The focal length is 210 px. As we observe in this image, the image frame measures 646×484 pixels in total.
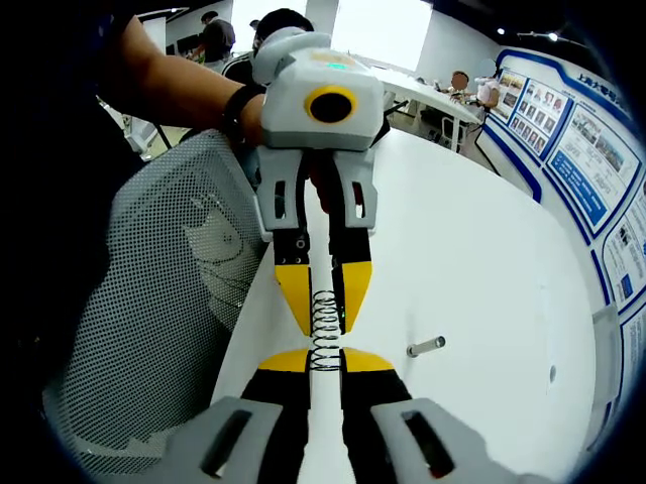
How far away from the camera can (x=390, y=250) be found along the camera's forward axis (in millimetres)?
296

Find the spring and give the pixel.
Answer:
(323, 325)

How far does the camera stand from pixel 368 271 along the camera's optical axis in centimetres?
13.4

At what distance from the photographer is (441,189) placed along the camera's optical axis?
1.367 ft

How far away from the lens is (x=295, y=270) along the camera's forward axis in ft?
0.414

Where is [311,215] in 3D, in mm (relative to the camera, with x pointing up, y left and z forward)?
(50, 24, 316)

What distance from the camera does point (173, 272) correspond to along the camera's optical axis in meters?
0.176

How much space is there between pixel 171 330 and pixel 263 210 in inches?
6.61

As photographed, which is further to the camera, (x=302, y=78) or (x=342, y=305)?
(x=342, y=305)

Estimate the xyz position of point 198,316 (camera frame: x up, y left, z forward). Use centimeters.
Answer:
(-7.7, 14.7, 20.2)

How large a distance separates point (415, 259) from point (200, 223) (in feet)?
0.942

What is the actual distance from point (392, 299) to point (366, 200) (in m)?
0.159

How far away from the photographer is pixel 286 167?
0.133 metres

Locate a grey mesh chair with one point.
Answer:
[173, 304]

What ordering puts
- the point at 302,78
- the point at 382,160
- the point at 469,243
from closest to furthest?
the point at 302,78
the point at 469,243
the point at 382,160

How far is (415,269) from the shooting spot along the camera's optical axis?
283 millimetres

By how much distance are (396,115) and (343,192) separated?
3603mm

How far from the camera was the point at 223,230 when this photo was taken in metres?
0.238

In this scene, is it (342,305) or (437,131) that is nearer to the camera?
(342,305)
